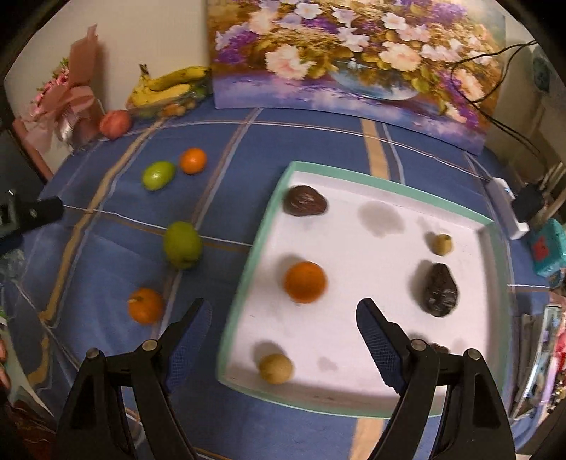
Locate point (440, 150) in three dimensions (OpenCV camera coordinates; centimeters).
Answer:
(29.9, -17.5, 30.2)

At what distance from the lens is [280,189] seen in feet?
0.717

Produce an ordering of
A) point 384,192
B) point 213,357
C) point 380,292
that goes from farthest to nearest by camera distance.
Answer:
point 384,192
point 380,292
point 213,357

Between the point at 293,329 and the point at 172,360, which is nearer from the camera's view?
the point at 172,360

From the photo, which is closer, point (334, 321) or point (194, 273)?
point (334, 321)

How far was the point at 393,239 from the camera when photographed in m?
0.214

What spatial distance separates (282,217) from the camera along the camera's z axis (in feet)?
0.755

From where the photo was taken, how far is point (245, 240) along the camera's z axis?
222 millimetres

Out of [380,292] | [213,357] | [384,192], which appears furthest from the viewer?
[384,192]

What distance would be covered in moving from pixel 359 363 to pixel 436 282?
0.103 meters

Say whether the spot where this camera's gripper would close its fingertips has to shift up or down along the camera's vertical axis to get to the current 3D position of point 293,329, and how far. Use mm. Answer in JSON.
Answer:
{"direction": "down", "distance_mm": 37}

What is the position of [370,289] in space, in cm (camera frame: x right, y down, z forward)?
(8.3, 4.3, 19.0)

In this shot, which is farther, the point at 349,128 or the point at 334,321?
the point at 349,128

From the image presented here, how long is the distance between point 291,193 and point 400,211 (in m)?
0.135

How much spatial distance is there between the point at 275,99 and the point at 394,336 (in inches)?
16.44

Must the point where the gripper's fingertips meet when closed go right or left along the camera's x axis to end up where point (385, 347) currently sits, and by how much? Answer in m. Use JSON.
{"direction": "right", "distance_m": 0.041}

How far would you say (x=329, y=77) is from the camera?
29.6 centimetres

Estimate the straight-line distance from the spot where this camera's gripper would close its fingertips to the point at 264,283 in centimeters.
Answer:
7.0

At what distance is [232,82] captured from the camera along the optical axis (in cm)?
32.9

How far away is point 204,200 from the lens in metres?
0.250

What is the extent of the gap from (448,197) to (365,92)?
0.763 feet

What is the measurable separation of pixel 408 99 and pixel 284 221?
0.338 metres

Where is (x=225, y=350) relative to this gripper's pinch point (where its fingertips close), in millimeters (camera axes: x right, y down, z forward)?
(-44, 44, 16)

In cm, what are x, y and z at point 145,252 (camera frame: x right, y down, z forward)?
(-15.9, 1.1, 21.8)

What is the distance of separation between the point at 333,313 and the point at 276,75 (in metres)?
0.393

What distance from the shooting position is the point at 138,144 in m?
0.333

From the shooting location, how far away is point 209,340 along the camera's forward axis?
0.174 metres
